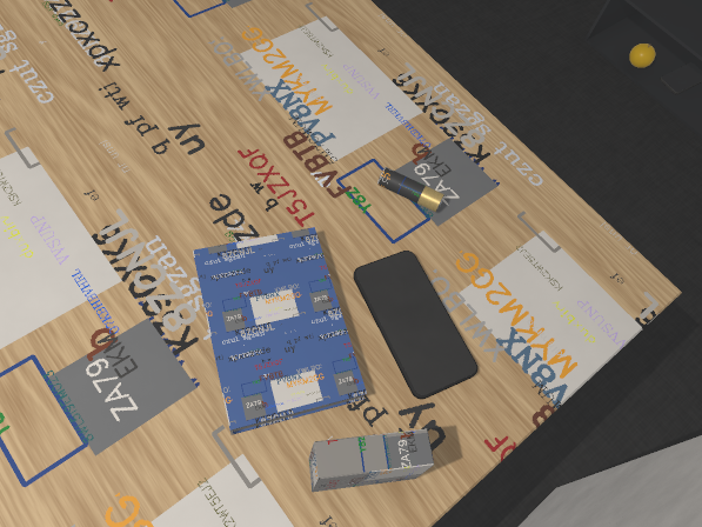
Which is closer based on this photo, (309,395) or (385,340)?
(309,395)

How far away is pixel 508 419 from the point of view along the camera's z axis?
1.818ft

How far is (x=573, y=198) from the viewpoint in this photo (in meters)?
0.688

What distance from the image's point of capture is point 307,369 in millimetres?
534

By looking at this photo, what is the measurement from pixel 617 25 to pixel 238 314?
1.697 meters

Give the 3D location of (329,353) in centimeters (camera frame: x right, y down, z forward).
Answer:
(-1.9, 8.1, 54.4)

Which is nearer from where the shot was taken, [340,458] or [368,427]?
[340,458]

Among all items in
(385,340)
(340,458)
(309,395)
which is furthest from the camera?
(385,340)

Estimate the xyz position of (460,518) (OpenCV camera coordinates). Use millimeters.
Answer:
(196, 455, 1080)

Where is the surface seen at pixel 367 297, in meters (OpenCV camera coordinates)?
(0.016, 0.033, 0.586)

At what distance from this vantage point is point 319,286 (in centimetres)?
57.4

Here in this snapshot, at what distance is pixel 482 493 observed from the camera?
1.105m

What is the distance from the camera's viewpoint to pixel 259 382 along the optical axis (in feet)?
1.716

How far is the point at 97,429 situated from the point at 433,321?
0.312 metres

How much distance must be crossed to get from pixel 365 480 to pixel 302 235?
0.782ft

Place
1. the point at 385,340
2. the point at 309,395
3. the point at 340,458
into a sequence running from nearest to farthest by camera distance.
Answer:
the point at 340,458
the point at 309,395
the point at 385,340

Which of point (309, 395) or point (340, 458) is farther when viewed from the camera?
point (309, 395)

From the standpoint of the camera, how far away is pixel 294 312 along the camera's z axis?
21.98 inches

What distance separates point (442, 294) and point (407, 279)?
0.130ft

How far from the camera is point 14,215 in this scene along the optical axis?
1.936 ft

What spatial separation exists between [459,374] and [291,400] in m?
0.158

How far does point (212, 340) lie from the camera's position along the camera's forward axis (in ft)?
1.761

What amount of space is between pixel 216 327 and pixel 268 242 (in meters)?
0.099
